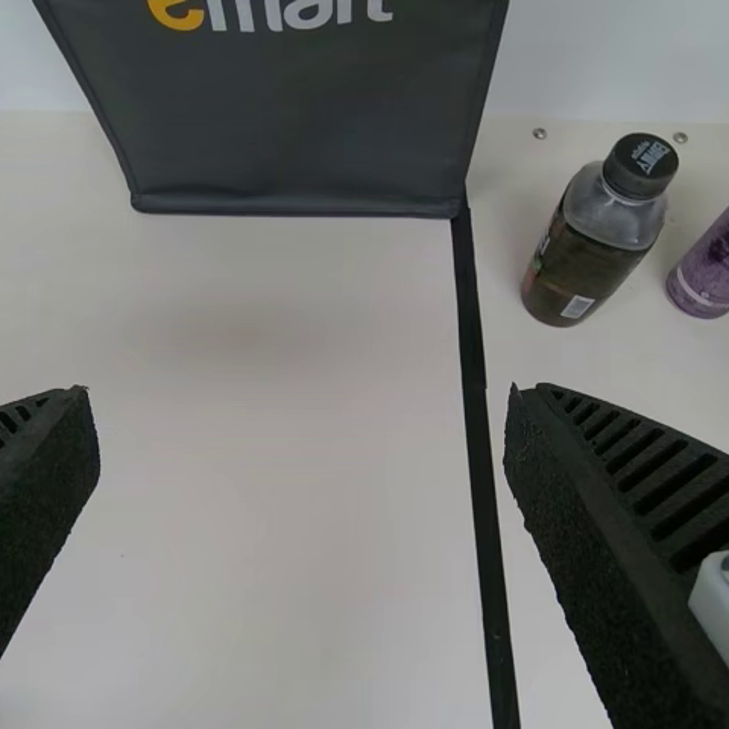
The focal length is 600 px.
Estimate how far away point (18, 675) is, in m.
0.381
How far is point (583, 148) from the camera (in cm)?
58.9
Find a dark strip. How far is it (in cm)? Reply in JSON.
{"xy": [503, 691], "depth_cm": 38.1}
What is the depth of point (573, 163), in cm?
57.9
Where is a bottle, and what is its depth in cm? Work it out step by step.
Pixel: (608, 220)
Opposite edges: (558, 208), (646, 252)
Apparent size = √((646 − 558)² + (252 − 208)²) = 98 px
True size ≈ 6.4 cm
Depth = focal length × true size ÷ apparent size = 600 × 6.4 ÷ 98 = 39.2 cm
